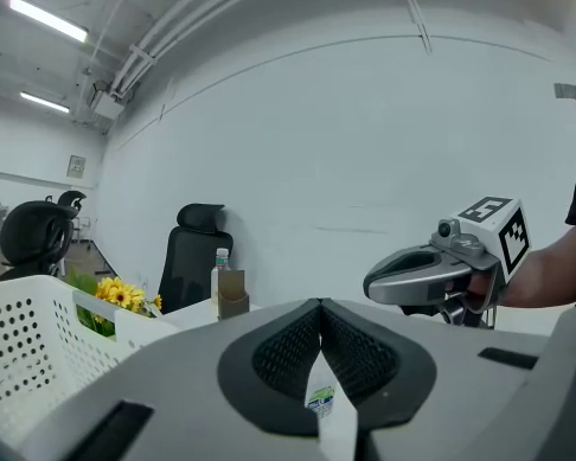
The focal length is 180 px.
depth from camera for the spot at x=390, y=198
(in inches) 25.2 inches
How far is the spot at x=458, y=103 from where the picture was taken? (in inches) 18.0 inches
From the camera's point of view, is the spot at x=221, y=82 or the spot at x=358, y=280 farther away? the spot at x=221, y=82
